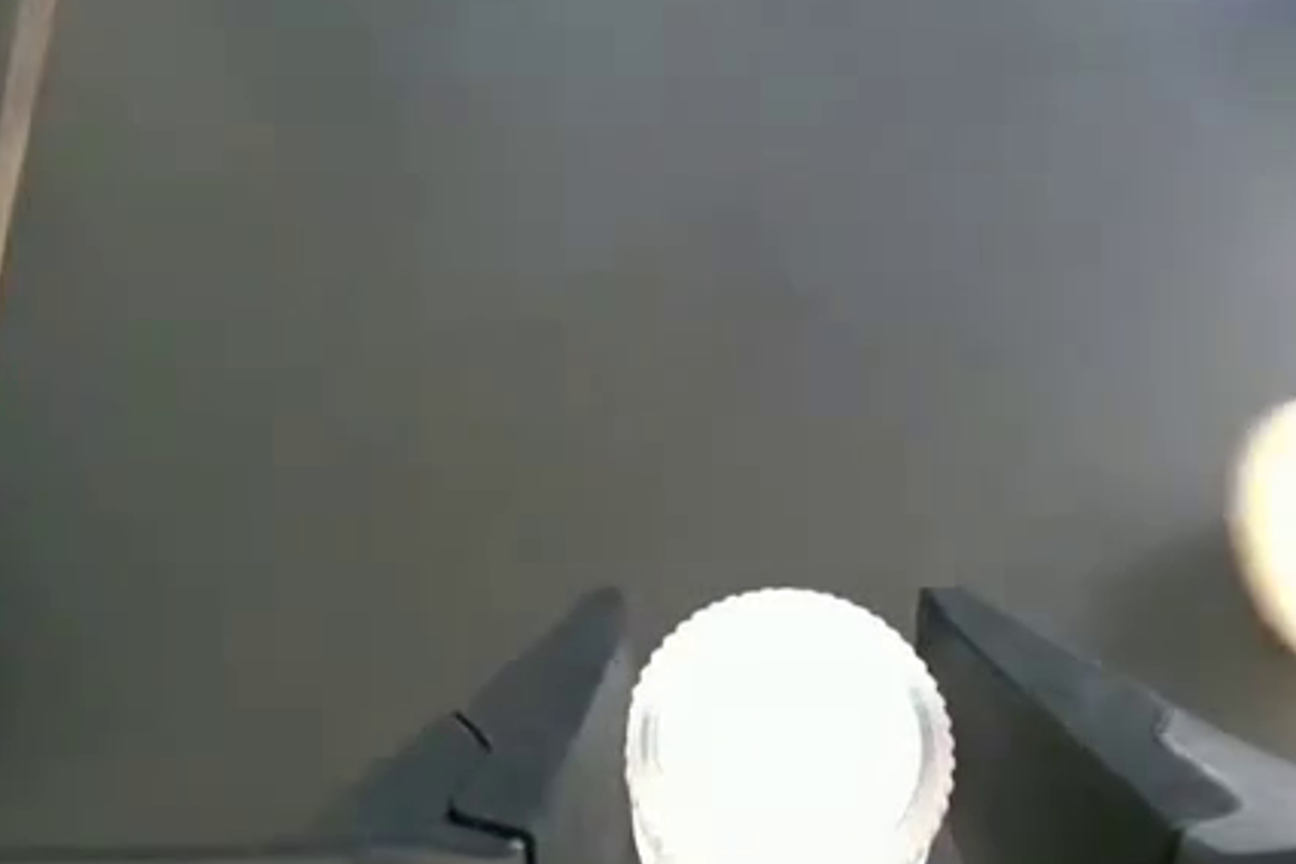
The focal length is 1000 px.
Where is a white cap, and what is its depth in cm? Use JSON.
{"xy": [789, 749], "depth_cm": 8.8}
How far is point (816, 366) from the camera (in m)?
0.213
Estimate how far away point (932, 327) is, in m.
0.216
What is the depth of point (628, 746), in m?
0.090
